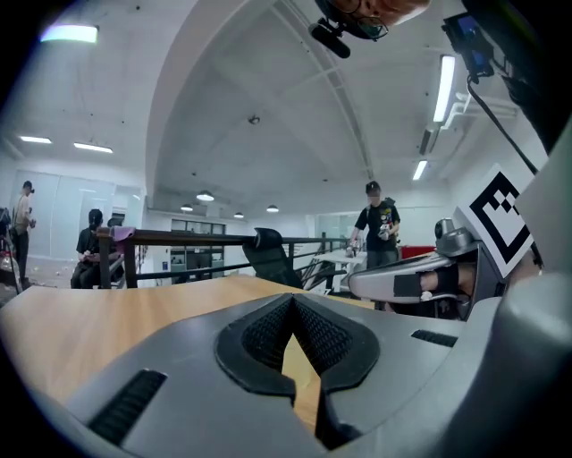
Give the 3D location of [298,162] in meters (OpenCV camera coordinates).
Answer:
(0.318, -2.049, 3.932)

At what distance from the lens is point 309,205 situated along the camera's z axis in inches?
222.43

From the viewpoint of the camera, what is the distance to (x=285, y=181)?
5117 mm

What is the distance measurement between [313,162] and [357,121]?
6.205ft

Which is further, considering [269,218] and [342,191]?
[269,218]

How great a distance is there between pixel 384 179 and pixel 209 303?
590.1 cm

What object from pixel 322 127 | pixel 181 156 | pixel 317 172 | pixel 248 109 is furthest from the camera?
pixel 317 172

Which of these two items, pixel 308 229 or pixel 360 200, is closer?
pixel 360 200

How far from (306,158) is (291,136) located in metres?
0.992

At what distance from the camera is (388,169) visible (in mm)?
3860

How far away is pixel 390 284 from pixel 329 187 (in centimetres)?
570.8

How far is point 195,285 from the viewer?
0.575m

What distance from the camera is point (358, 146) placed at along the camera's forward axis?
288.8 cm

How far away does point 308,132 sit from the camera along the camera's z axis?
2738mm

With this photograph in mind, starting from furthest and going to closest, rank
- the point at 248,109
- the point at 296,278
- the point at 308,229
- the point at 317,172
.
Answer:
1. the point at 308,229
2. the point at 317,172
3. the point at 248,109
4. the point at 296,278

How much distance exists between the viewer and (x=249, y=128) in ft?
8.401

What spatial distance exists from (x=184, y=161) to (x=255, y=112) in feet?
9.466

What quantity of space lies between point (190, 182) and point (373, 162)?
6.775 meters

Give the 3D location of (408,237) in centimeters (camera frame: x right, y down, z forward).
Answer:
(411.6, 31.3, 372.8)

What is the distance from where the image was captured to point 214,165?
379.4 cm

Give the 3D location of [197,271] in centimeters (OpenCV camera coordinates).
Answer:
(-57.8, 27.5, 74.6)

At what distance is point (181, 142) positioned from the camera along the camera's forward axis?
258.8 centimetres

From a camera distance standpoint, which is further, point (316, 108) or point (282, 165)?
point (282, 165)
